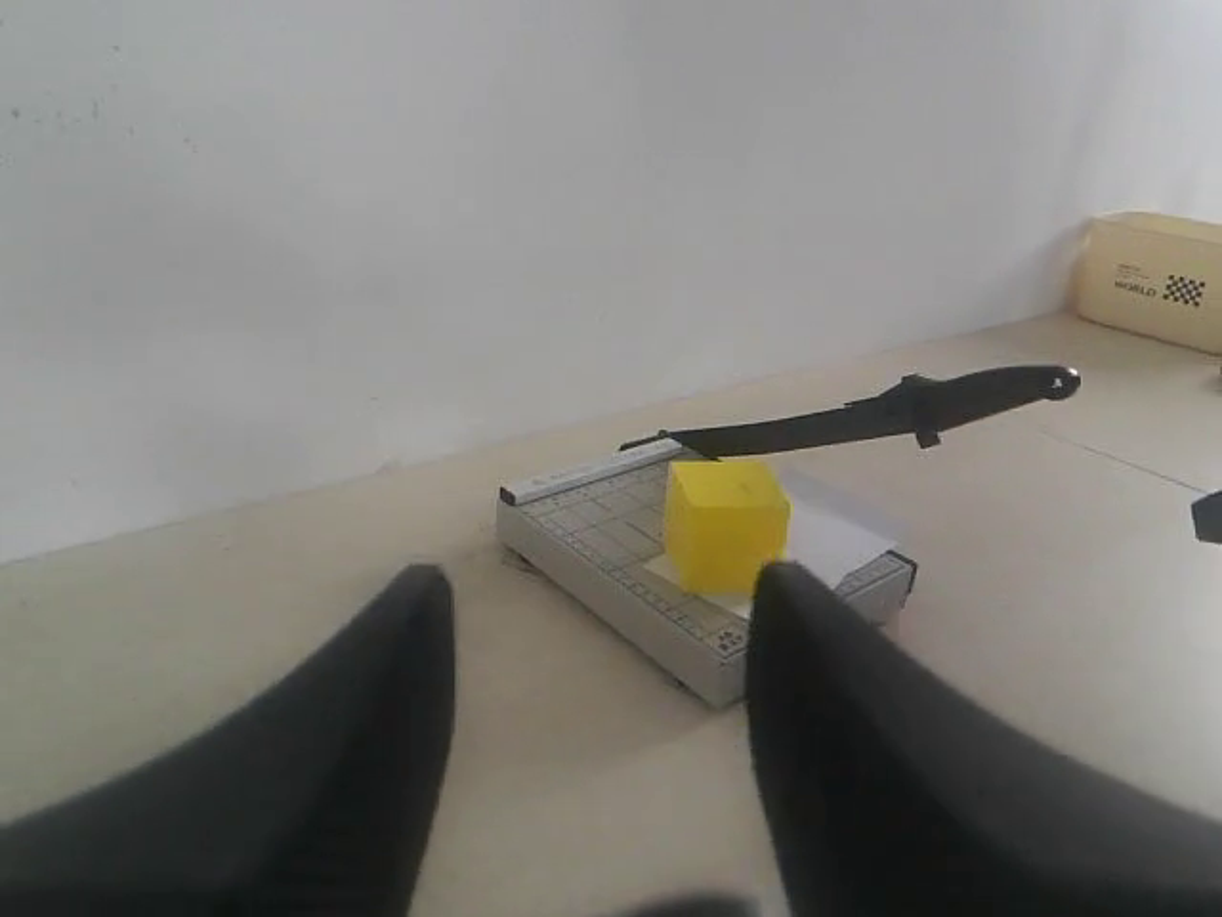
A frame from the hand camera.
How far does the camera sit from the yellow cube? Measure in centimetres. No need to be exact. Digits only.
53

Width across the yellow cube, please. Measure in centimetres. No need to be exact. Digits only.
8

